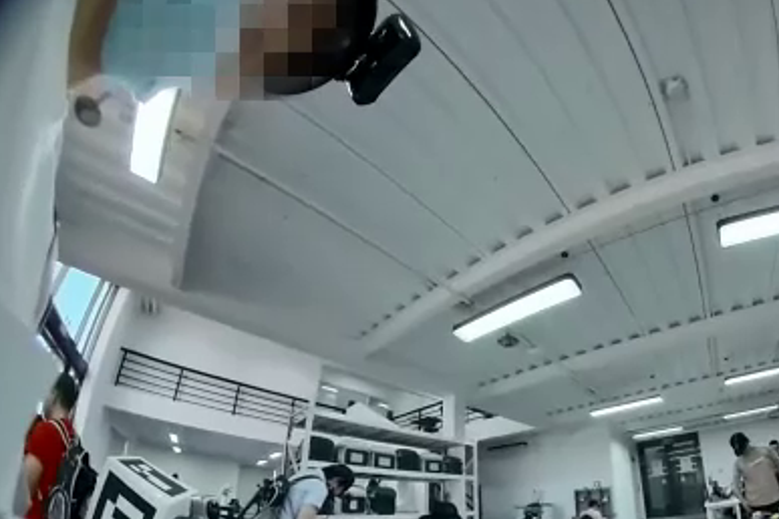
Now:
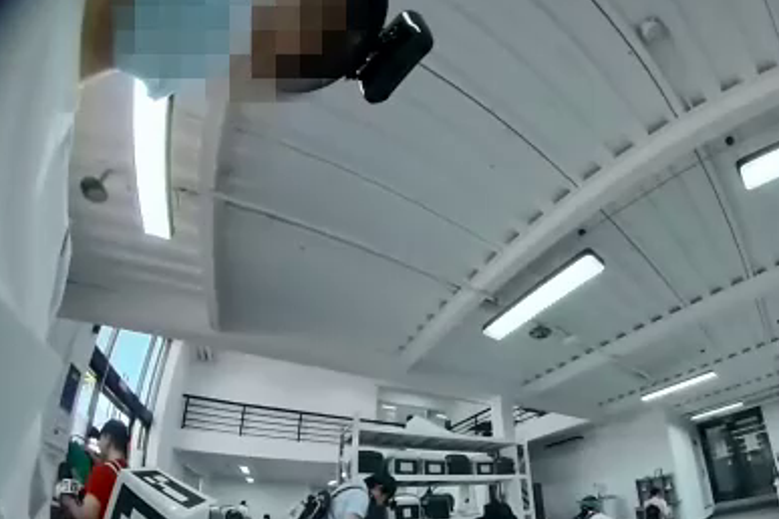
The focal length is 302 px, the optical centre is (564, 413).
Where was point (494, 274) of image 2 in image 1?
[474, 279]
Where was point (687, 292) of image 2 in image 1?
[648, 323]
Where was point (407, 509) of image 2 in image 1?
[354, 502]
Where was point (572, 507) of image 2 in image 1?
[511, 512]
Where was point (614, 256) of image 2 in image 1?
[591, 283]
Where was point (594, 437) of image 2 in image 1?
[537, 444]
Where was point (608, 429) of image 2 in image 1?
[552, 438]
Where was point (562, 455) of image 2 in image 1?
[503, 459]
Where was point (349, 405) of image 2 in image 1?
[291, 382]
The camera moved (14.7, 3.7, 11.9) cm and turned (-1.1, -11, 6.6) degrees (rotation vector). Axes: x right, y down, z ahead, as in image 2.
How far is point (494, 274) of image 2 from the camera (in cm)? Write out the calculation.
Match in image 1: (474, 279)
Lens distortion: too large to triangulate
Depth by eye ≈ 214.1 cm
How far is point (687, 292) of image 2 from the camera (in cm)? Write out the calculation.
Match in image 1: (648, 323)
Lens distortion: too large to triangulate
Depth by eye ≈ 293.5 cm
